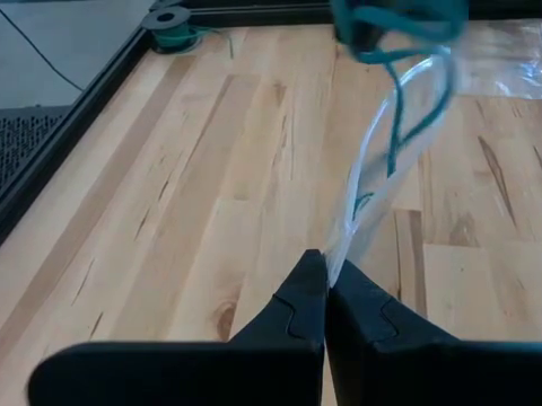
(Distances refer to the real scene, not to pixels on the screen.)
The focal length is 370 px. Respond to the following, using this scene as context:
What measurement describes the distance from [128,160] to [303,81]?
0.705 ft

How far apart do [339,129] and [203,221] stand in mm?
164

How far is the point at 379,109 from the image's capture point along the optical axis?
37.8 cm

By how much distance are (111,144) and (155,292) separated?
0.657ft

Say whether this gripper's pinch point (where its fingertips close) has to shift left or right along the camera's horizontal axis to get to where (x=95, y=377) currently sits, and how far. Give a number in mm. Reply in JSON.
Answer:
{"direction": "left", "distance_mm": 33}

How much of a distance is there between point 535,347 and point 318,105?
0.39 meters

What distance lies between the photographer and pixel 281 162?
35.1 cm

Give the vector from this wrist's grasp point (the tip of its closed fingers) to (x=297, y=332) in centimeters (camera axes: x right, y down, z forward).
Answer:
(-1.2, 0.1, -4.9)

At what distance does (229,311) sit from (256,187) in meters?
0.12

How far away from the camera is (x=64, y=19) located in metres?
2.65

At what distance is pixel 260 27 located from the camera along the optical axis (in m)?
0.53

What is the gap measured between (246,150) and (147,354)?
341 millimetres

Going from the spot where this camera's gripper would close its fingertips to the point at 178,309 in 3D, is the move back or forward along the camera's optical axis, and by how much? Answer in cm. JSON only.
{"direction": "forward", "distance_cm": 16.2}

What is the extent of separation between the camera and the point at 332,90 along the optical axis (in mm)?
412

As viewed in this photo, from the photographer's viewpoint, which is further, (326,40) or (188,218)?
(326,40)

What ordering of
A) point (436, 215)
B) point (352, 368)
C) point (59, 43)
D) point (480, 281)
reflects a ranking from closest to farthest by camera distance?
1. point (352, 368)
2. point (480, 281)
3. point (436, 215)
4. point (59, 43)

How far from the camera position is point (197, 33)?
533 millimetres

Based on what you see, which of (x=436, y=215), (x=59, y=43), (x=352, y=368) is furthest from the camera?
(x=59, y=43)

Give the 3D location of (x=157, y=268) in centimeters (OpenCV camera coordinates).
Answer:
(-9.0, 5.3, 29.6)

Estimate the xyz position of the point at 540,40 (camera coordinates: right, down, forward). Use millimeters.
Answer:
(323, -196, 419)

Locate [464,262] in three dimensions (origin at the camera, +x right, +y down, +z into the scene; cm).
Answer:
(14.2, 4.3, 25.9)

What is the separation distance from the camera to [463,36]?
0.45 metres

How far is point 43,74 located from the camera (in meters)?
2.17

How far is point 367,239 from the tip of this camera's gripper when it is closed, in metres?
0.18

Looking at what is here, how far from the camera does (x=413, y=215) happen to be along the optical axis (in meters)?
0.29

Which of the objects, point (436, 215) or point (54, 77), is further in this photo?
point (54, 77)

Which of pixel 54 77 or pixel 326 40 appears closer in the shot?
pixel 326 40
